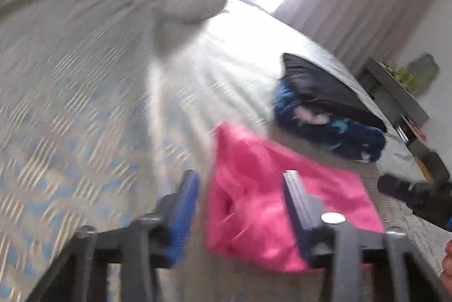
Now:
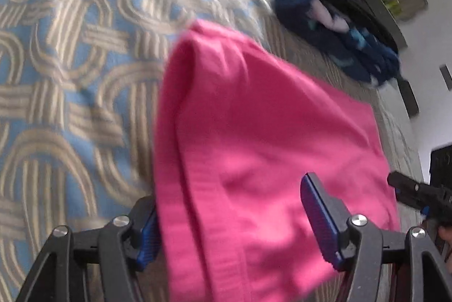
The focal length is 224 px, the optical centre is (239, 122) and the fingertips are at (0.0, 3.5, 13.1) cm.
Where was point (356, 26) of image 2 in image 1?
[338, 117]
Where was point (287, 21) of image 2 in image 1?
[282, 124]
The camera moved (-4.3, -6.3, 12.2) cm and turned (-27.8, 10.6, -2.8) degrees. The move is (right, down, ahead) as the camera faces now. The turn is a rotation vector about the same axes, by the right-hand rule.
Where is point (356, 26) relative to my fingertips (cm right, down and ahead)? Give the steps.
In image 1: (338, 117)
Lens distortion: too large to triangulate
Depth ≈ 25.2 cm
Right of the camera ≈ 15.8 cm
Down from the camera ≈ -12.9 cm
From the fingertips = (right, down, depth) − fingertips = (15.8, -12.9, 25.2) − (0.0, 3.5, 13.1) = (15.8, -16.4, 12.1) cm
If I closed now, would that point be between the fingertips? no
